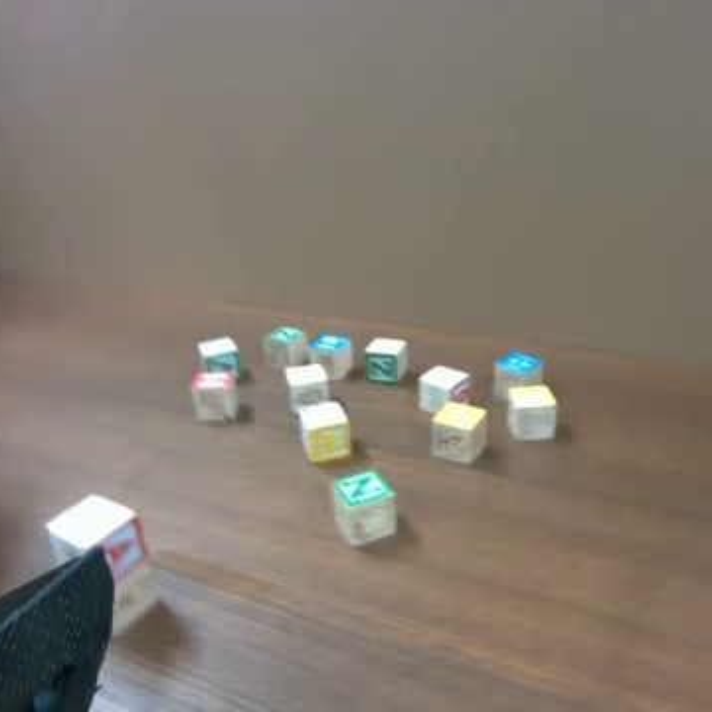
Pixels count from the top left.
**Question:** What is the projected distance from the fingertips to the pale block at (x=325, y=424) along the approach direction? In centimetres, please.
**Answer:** 32

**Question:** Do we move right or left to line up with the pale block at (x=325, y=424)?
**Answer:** left

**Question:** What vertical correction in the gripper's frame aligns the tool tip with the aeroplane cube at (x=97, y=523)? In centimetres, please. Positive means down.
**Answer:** 13

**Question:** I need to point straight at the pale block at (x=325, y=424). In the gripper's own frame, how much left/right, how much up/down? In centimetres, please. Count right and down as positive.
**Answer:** [-7, 16]

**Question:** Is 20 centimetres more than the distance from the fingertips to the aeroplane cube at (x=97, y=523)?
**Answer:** no

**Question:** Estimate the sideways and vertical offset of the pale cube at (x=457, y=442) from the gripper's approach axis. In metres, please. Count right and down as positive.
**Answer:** [0.02, 0.17]

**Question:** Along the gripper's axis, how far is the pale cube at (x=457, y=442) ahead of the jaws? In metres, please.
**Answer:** 0.32

